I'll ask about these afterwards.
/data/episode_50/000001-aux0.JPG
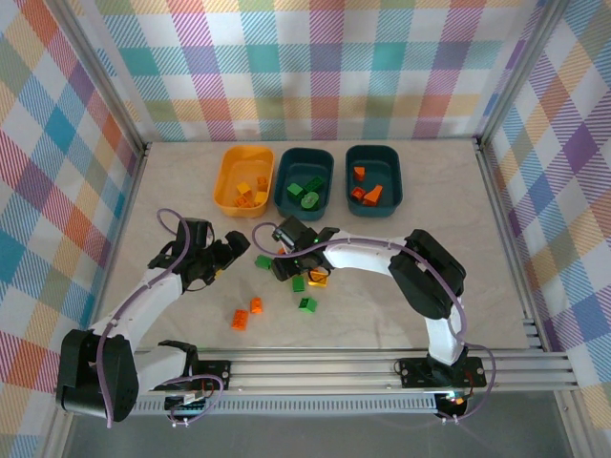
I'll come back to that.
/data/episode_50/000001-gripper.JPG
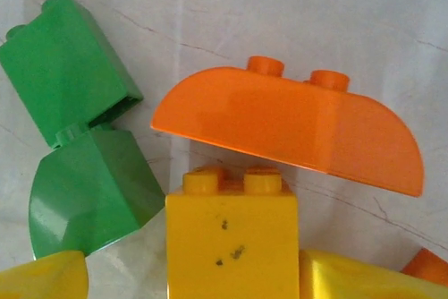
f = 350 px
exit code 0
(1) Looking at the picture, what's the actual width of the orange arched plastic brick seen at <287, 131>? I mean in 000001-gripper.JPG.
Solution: ~19 mm
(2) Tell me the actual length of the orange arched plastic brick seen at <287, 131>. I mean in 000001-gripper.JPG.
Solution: ~55 mm
